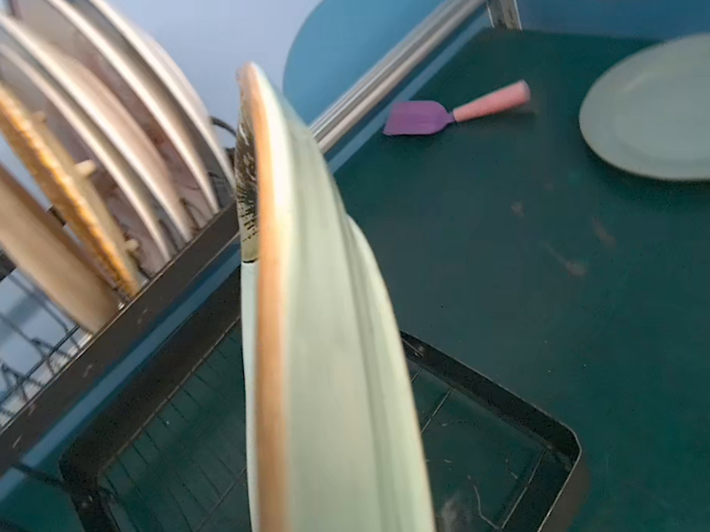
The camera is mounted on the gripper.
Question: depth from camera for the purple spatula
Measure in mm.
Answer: 720 mm.

